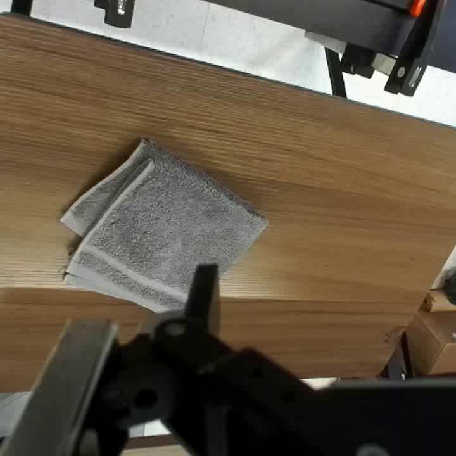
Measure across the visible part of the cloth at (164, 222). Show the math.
True size ≈ 18.9 cm
Edges: (99, 292), (207, 176)
Size in pixels = √((207 − 99)² + (292 − 176)²) = 158 px
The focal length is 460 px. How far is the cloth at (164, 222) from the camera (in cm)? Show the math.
Distance from the camera = focal length × true size ÷ size in pixels = 460 × 18.9 ÷ 158 = 55.0 cm
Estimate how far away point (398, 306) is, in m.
0.730
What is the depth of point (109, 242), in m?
0.510
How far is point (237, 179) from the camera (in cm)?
51.9
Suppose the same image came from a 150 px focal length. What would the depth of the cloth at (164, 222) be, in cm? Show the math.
Distance from the camera = focal length × true size ÷ size in pixels = 150 × 18.9 ÷ 158 = 17.9 cm
